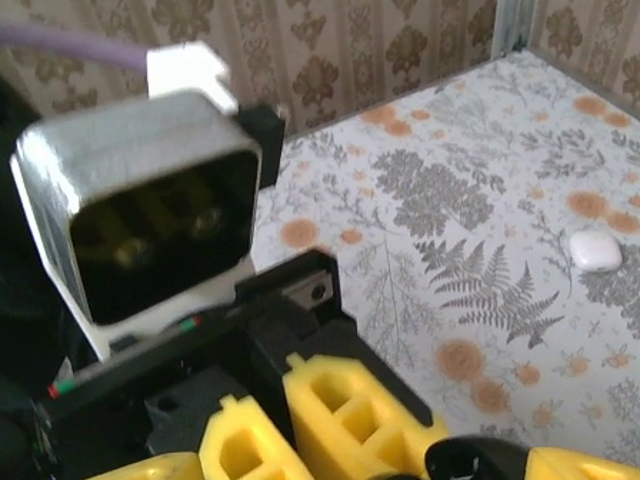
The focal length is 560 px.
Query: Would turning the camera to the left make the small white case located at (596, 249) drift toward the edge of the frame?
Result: yes
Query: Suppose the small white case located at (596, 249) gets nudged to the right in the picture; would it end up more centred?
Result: no
